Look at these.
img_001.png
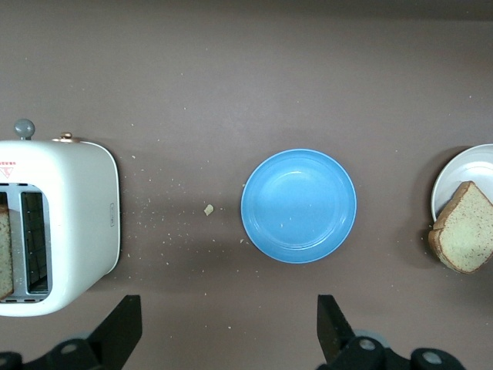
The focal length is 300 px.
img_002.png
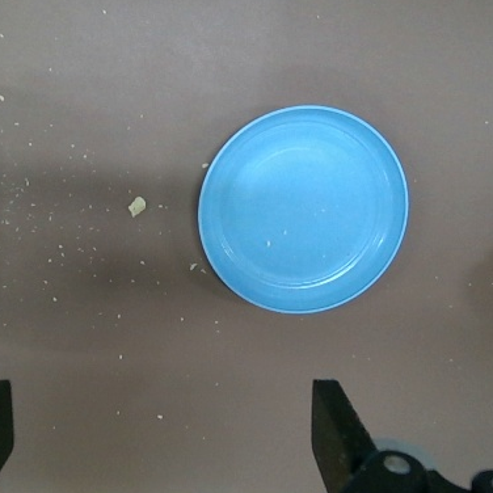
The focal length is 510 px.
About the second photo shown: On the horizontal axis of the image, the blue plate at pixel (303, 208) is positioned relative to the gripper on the right.
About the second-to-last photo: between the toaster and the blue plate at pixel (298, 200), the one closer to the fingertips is the toaster.
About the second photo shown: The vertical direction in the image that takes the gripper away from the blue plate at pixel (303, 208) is down.
